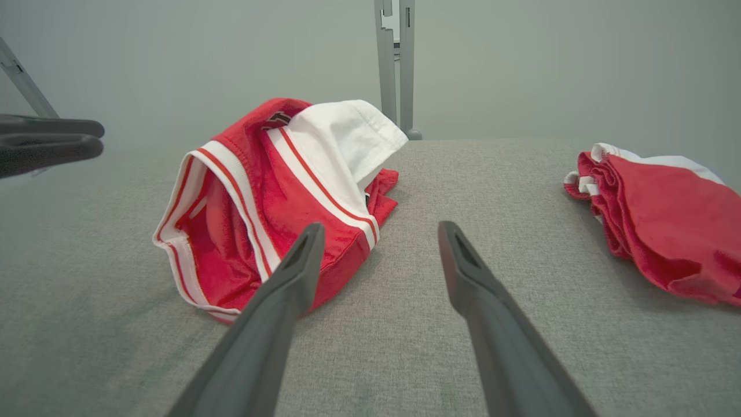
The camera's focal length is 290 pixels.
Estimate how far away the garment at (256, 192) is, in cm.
20.9
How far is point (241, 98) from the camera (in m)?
0.734
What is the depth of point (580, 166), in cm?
27.9
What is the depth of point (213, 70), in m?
0.694
